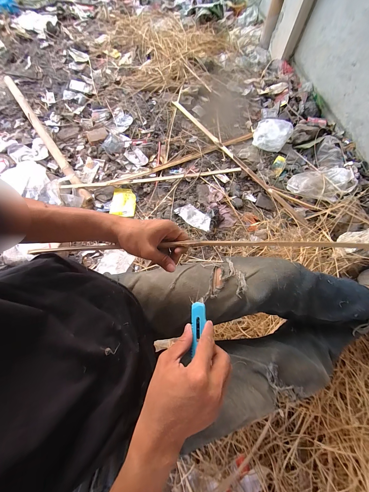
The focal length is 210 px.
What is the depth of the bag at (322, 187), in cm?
86.3
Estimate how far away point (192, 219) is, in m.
0.801
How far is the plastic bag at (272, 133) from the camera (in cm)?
97.1
